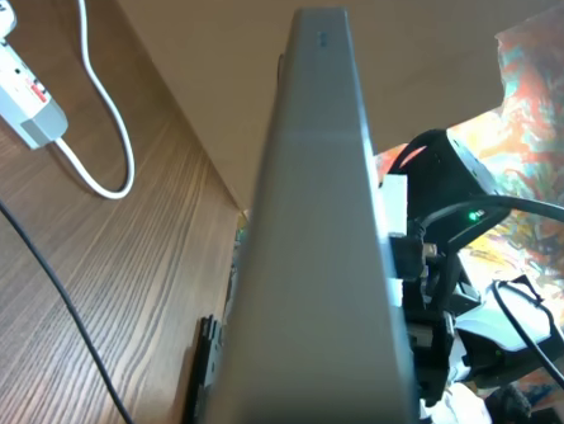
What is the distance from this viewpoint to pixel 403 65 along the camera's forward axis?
0.800 m

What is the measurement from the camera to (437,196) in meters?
0.233

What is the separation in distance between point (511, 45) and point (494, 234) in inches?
48.11

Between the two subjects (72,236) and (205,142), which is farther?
(205,142)

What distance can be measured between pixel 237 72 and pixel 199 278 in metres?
0.412

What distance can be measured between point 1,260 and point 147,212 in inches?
9.95

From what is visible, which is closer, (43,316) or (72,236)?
(43,316)

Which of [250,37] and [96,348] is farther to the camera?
[250,37]

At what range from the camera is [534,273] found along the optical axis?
9.191 ft

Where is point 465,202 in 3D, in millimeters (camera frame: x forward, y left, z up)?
(220, -102, 5)

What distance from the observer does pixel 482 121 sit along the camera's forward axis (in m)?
2.274

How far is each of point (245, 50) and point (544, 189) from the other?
2407 mm

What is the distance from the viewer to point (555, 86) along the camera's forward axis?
7.017 ft

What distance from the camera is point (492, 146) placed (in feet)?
7.686

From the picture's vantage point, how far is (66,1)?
60.7 centimetres

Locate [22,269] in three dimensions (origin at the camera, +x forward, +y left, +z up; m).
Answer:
(0.386, 0.232, -0.052)

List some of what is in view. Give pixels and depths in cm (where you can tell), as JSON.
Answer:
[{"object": "socket", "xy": [15, 78], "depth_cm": 42.6}, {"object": "black cable", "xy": [33, 248]}]

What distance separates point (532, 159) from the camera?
2362 millimetres
